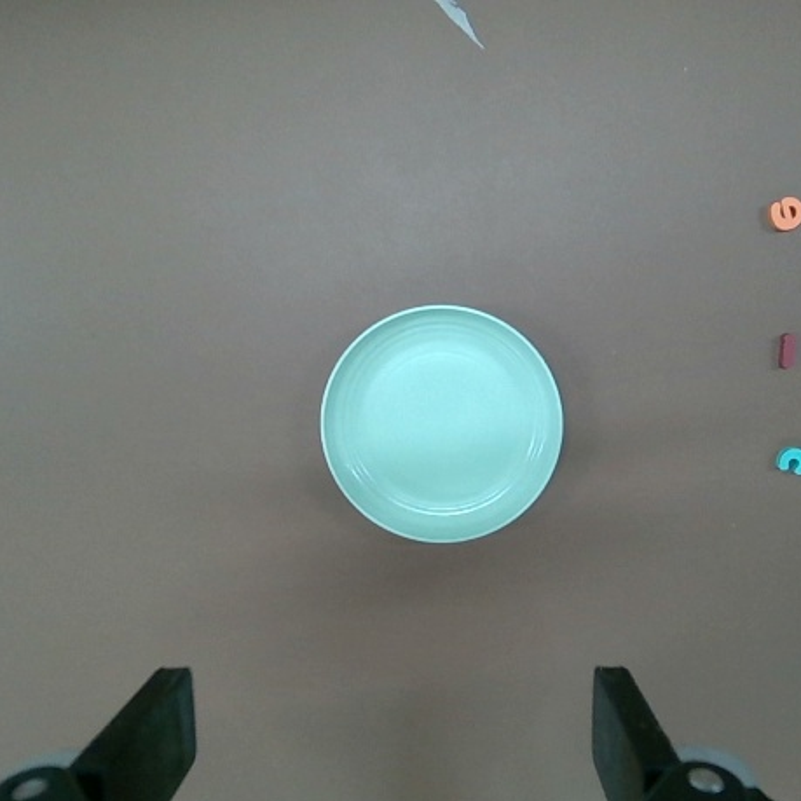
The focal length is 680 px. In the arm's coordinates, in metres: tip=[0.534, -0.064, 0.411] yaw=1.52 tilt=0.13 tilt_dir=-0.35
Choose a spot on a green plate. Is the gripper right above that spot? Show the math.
Green plate: at (442, 423)
Where the gripper would land: (444, 398)
Offset right in the image ≈ -0.002 m
Offset up in the image ≈ -0.020 m
Image right, in the arm's axes = (cos(yaw), sin(yaw)) = (cos(1.52), sin(1.52)) = (0.051, 0.999)
Image up, in the arm's axes = (-sin(yaw), cos(yaw)) = (-0.999, 0.051)
Move = offset right · image right + offset up · image up = -0.002 · (0.051, 0.999) + (-0.020) · (-0.999, 0.051) = (0.020, -0.003) m
New position = tip + move = (0.534, -0.064) + (0.020, -0.003) = (0.554, -0.067) m
Distance to move = √(0.020² + (-0.003)²) = 0.02022 m
Lined up (within 0.02 m)? 0.02022 ≥ 0.02, so no
